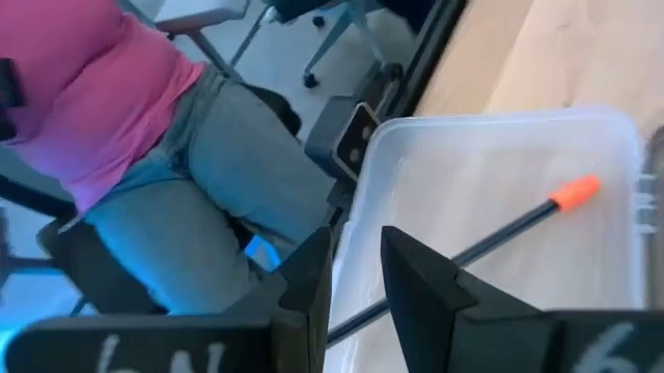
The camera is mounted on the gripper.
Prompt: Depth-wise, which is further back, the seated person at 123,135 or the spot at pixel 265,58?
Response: spot at pixel 265,58

